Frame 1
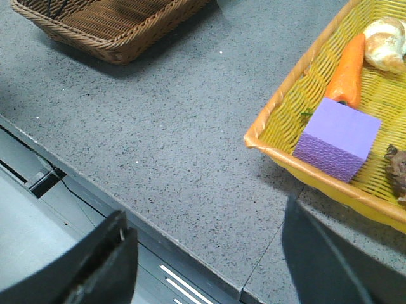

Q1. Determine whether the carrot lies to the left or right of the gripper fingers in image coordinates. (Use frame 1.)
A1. Right.

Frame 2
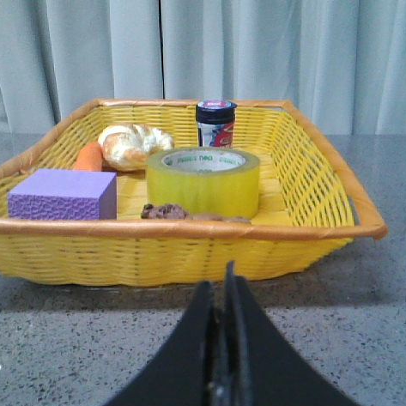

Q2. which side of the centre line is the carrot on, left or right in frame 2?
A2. Left.

